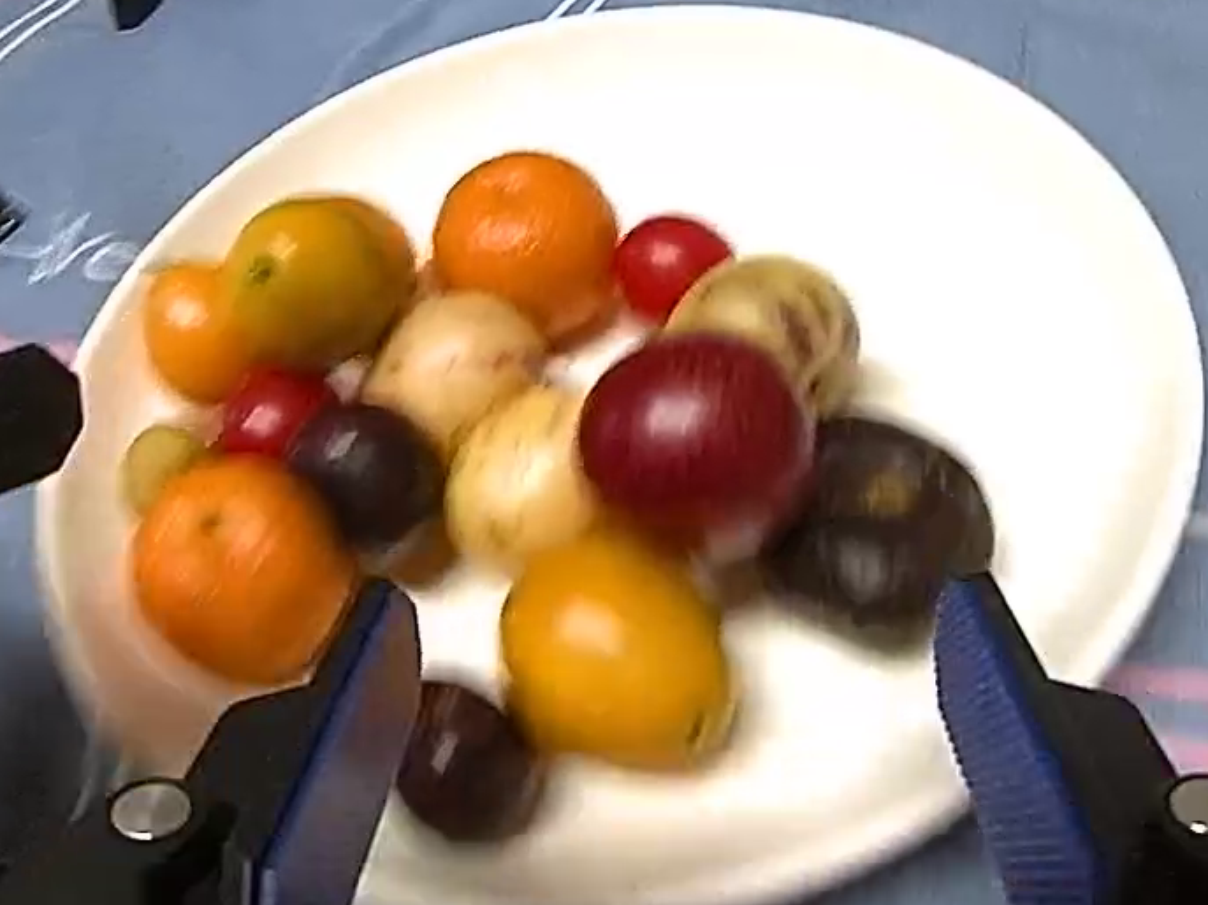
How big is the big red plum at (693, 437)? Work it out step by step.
Real size ≈ 3.8 cm
Edge pixels: (610, 365), (786, 519)
Size in the image = √((786 − 610)² + (519 − 365)²) = 234 px
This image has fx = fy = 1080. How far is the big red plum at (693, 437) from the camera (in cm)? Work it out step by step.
Distance = focal length × real size / size in the image = 1080 × 3.8 / 234 = 17.5 cm
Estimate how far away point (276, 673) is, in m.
0.190
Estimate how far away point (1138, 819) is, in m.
0.074
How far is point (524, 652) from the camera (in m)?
0.169
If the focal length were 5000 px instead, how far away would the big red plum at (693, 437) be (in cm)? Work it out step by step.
Distance = focal length × real size / size in the image = 5000 × 3.8 / 234 = 81.2 cm
